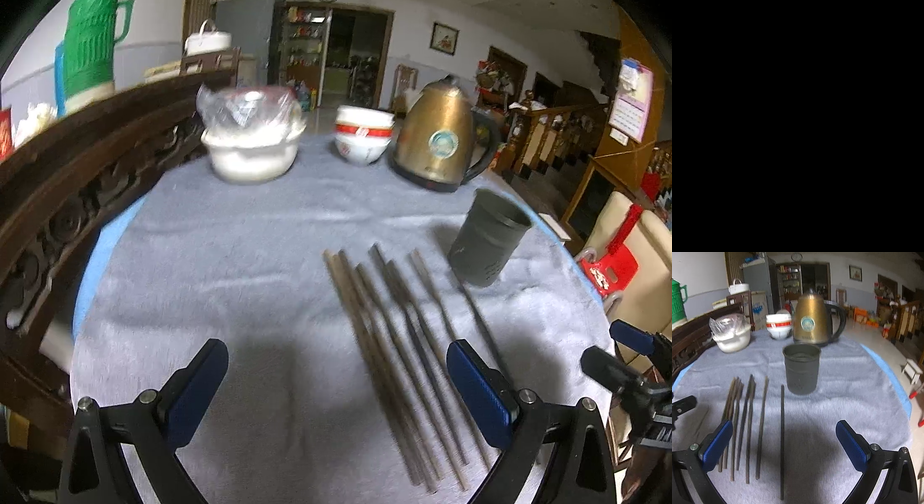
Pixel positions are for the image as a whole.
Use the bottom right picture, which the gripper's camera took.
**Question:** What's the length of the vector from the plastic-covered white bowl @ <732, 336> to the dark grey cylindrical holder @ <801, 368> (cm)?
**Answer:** 34.2 cm

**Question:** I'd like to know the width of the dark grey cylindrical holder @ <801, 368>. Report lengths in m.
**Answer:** 0.071 m

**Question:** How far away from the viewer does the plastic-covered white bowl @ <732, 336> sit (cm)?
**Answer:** 43.1 cm

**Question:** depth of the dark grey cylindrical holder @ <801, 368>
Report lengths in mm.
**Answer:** 237 mm

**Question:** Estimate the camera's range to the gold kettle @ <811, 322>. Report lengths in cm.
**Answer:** 39.3 cm

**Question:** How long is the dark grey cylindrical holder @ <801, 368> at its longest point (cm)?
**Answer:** 12.0 cm

